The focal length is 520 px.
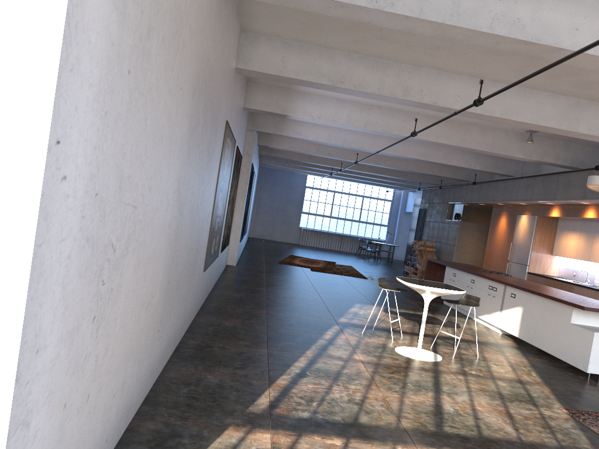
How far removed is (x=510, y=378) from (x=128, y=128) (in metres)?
5.56

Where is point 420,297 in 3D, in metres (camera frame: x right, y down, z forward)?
(2.45, 1.52, 12.84)

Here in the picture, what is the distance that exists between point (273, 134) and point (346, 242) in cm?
1380

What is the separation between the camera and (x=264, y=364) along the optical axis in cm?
534

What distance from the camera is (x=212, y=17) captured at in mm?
4402

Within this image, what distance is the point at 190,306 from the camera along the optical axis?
6265 mm

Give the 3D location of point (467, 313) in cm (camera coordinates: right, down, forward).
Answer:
(308, 164, 1097)

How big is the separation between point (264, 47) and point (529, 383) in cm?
562

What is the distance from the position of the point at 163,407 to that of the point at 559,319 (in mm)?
5997

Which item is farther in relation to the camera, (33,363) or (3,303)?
(33,363)

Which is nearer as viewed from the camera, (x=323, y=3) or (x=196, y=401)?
(x=196, y=401)

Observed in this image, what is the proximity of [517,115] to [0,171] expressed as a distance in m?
7.47

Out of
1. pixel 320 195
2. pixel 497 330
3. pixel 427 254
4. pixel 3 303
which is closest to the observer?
pixel 3 303

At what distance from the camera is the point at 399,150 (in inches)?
530

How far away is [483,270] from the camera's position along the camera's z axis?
1144 cm

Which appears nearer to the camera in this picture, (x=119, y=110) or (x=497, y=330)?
(x=119, y=110)

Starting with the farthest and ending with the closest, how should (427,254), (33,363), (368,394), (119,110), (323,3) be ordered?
(427,254)
(368,394)
(323,3)
(119,110)
(33,363)

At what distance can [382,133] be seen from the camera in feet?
34.6

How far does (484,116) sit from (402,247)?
62.7 feet

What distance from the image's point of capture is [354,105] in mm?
10367

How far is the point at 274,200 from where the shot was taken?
85.9ft

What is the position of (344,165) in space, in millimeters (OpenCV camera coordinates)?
(854, -2603, 19070)

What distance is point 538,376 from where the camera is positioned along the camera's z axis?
21.9 ft
